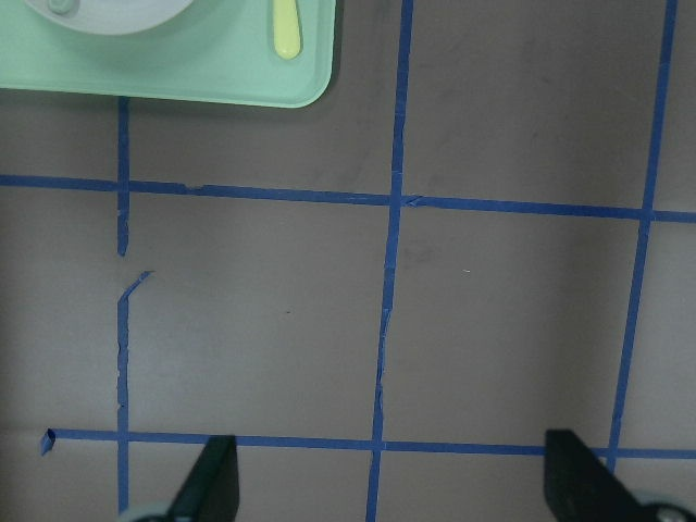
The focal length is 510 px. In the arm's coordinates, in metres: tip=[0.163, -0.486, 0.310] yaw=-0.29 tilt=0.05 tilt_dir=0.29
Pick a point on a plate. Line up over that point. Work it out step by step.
Plate: pixel (95, 16)
Where the gripper would land: (351, 300)
Gap right in the image ≈ -0.213 m
Gap up in the image ≈ 0.251 m
Image right, in the arm's axes = (cos(yaw), sin(yaw)) = (cos(-0.29), sin(-0.29)) = (0.958, -0.286)
Image up, in the arm's axes = (-sin(yaw), cos(yaw)) = (0.286, 0.958)
Move = gap right · image right + gap up · image up = -0.213 · (0.958, -0.286) + 0.251 · (0.286, 0.958) = (-0.132, 0.301) m
Goal = tip + move = (0.163, -0.486) + (-0.132, 0.301) = (0.031, -0.185) m
Length of the move = √((-0.132)² + 0.301²) = 0.329 m
Lined up before moving (within 0.02 m)? 0.329 ≥ 0.02, so no
